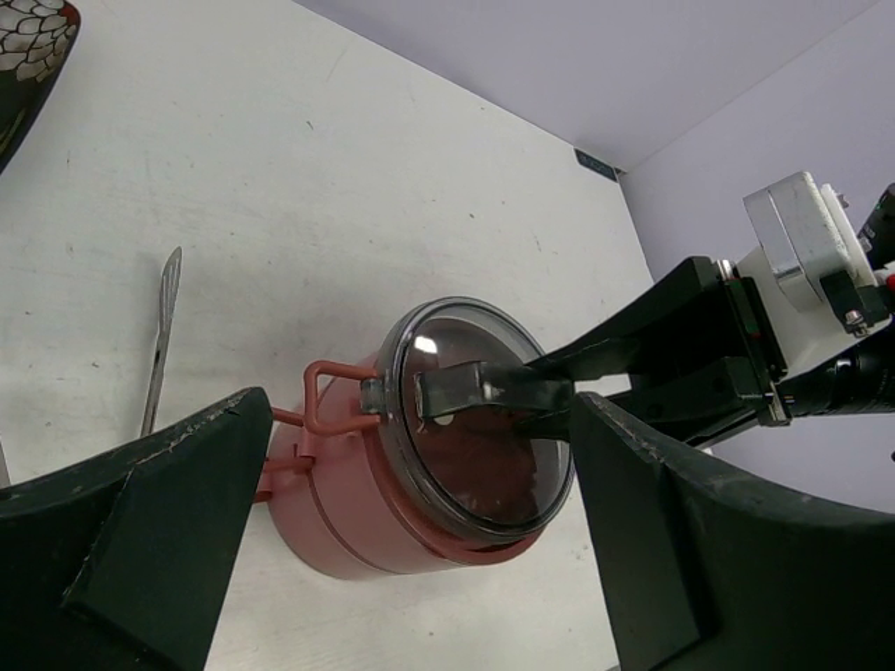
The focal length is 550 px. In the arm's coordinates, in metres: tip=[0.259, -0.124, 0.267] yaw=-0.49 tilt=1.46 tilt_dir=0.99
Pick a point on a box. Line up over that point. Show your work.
Box: pixel (348, 533)
Spot straight below the gripper: (159, 543)
Offset right in the picture ≈ 0.079 m
Offset up in the picture ≈ 0.003 m
Picture right, in the arm's axes = (cos(yaw), sin(yaw)) = (cos(-0.49), sin(-0.49)) = (0.882, -0.471)
Picture up, in the arm's axes = (-sin(yaw), cos(yaw)) = (0.471, 0.882)
Move = offset right × picture right + offset up × picture up = 0.079 × (0.882, -0.471) + 0.003 × (0.471, 0.882) = (0.071, -0.035) m
New position = tip + move = (0.259, -0.124) + (0.071, -0.035) = (0.330, -0.159) m
Distance to move = √(0.071² + (-0.035)²) = 0.079 m
Already lined up (within 0.02 m)? 0.079 ≥ 0.02, so no
